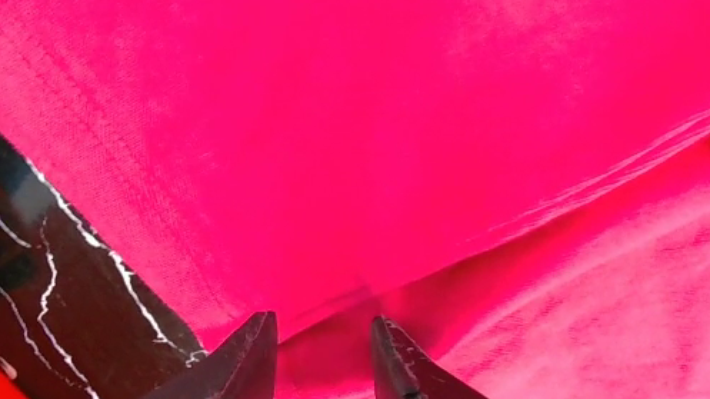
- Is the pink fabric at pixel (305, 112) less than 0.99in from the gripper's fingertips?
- no
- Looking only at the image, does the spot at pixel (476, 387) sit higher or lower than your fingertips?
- lower
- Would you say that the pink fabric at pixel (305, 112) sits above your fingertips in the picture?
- yes
